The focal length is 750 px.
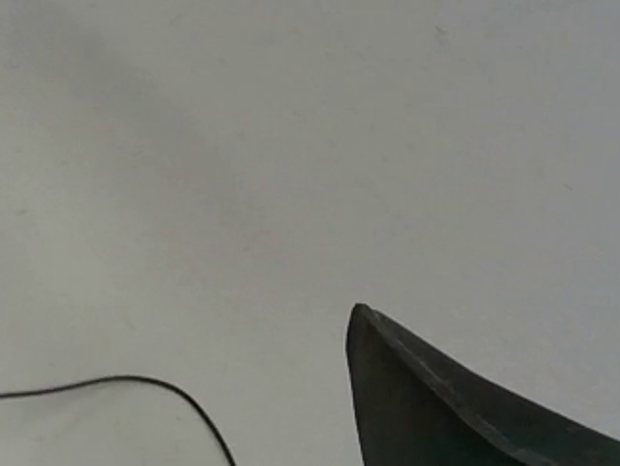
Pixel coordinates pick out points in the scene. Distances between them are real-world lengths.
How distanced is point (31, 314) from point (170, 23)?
0.252 m

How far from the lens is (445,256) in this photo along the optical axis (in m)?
0.464

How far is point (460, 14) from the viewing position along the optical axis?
58.6 centimetres

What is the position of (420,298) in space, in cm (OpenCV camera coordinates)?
(6.2, 3.8, 44.5)

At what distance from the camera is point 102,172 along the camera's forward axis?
1.525 feet

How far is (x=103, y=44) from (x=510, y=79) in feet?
0.952

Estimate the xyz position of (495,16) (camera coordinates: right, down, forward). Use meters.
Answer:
(0.137, -0.163, 0.590)

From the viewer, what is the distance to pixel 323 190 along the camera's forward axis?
0.479m

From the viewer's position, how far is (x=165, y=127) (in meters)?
0.492

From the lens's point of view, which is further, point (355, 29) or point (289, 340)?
point (355, 29)

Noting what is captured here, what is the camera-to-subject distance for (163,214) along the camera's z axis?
45.3 cm

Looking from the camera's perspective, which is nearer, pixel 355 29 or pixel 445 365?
pixel 445 365

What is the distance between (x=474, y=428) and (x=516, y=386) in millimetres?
348

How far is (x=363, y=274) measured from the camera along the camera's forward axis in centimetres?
44.9

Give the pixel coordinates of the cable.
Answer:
(212, 426)

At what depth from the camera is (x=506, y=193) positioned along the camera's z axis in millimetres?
496

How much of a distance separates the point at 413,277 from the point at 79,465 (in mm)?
217

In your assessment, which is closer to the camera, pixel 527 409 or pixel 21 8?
pixel 527 409
